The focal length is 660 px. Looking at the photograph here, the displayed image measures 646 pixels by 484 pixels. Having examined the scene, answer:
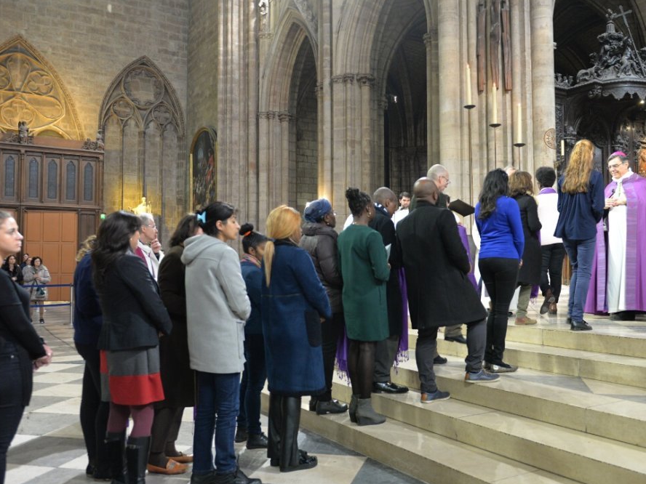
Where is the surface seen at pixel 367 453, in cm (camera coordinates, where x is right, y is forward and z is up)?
(29, 432, -139)

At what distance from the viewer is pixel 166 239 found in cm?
2339

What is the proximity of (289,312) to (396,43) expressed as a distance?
51.5 feet

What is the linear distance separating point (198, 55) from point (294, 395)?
841 inches

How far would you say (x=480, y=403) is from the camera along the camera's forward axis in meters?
4.45

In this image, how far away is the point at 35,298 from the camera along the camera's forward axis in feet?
43.6

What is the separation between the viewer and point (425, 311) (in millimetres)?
4297

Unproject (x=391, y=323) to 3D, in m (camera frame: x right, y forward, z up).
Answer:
(0.50, 4.80, -0.60)

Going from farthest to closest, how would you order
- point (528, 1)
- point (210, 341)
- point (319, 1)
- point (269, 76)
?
point (269, 76) → point (319, 1) → point (528, 1) → point (210, 341)

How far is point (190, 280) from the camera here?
11.9 feet

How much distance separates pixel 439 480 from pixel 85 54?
22.3 metres

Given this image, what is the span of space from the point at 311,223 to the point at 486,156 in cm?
735

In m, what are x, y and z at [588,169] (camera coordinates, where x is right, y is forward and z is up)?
(2.07, 5.06, 0.56)

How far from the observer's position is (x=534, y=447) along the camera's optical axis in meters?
3.57

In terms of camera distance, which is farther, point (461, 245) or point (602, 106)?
point (602, 106)

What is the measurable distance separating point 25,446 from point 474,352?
3.18m

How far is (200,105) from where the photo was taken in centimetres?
2308

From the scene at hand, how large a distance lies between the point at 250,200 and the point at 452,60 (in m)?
9.71

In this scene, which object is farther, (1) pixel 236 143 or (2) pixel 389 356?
(1) pixel 236 143

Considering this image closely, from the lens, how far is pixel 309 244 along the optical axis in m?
4.62

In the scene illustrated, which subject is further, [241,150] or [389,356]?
[241,150]

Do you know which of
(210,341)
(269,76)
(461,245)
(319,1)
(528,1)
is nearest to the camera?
(210,341)

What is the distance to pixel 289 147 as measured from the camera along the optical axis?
2084cm
